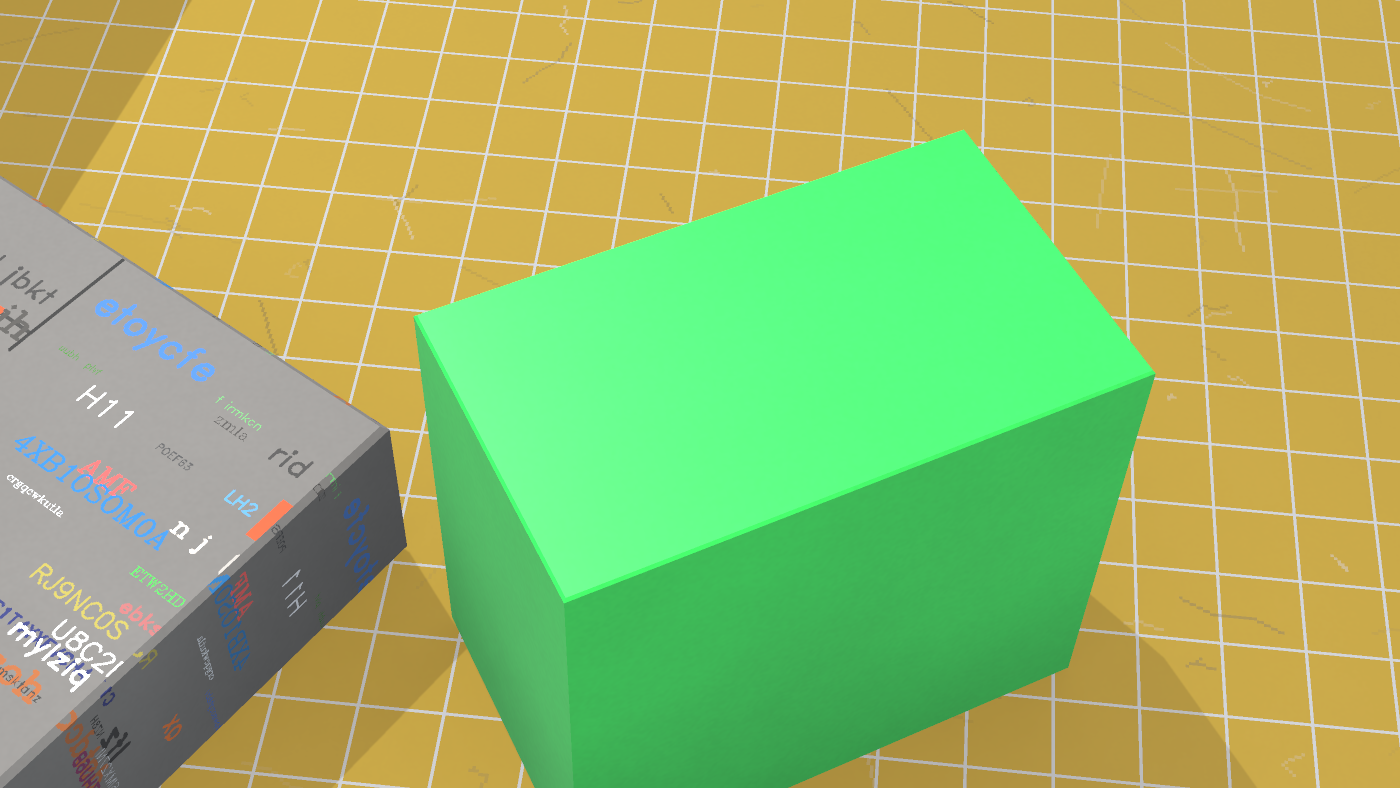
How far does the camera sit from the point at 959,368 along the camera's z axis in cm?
23.0

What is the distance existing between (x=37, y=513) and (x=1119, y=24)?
195mm

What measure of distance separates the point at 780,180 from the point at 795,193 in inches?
3.43

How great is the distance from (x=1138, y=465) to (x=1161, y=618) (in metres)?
0.025

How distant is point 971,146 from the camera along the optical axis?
0.251 meters

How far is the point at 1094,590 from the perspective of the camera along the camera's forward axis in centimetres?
28.6

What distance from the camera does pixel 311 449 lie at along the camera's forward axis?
0.264 m

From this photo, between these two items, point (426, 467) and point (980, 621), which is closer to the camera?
point (980, 621)

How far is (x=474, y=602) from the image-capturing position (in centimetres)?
26.0

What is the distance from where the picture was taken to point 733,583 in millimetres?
223

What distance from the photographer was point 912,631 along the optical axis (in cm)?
25.0

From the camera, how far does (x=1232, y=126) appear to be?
34.2 centimetres

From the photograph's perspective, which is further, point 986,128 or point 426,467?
point 986,128

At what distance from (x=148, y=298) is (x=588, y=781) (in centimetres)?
9.0

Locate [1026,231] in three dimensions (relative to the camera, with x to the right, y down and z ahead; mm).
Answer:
(37, -18, 243)

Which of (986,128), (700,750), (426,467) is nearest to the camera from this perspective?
(700,750)

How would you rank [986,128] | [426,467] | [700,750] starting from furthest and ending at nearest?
[986,128]
[426,467]
[700,750]

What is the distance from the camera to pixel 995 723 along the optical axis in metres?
0.273

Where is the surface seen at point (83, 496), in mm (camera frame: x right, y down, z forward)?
(-75, 12, 259)

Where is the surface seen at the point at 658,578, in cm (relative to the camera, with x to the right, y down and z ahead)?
(-0.4, 1.9, 21.5)

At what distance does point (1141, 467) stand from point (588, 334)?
101 mm

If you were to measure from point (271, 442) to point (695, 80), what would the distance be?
0.368 ft
